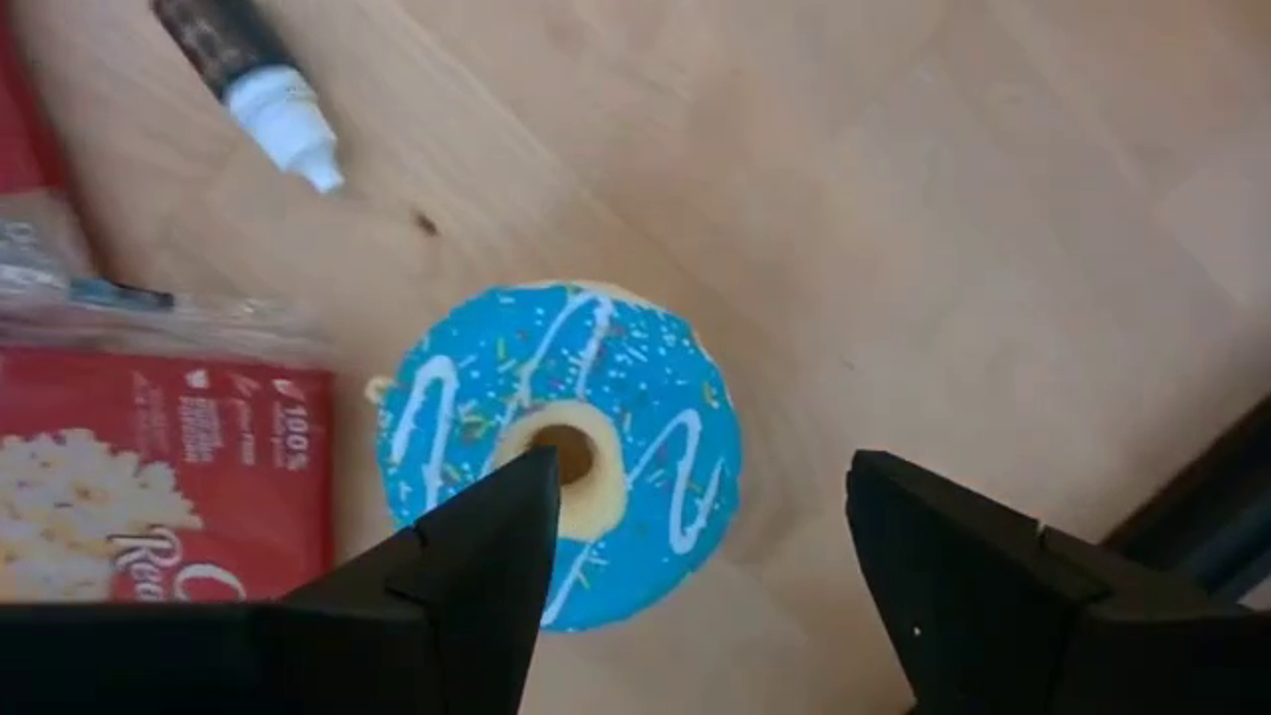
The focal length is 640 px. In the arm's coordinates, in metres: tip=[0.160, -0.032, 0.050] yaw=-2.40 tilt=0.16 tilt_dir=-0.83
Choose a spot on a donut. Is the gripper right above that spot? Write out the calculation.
Donut: pixel (559, 364)
Spot straight below the gripper: (686, 418)
Error right in the picture ≈ -0.026 m
Error up in the picture ≈ 0.014 m
Picture right, in the arm's axes = (cos(yaw), sin(yaw)) = (cos(-2.40), sin(-2.40)) = (-0.737, -0.675)
Picture up, in the arm's axes = (-sin(yaw), cos(yaw)) = (0.675, -0.737)
Move = error right · picture right + error up · picture up = -0.026 · (-0.737, -0.675) + 0.014 · (0.675, -0.737) = (0.029, 0.007) m
Target = tip + move = (0.160, -0.032) + (0.029, 0.007) = (0.189, -0.025) m
Length of the move = √(0.029² + 0.007²) = 0.030 m
Lined up (within 0.02 m)? 0.030 ≥ 0.02, so no
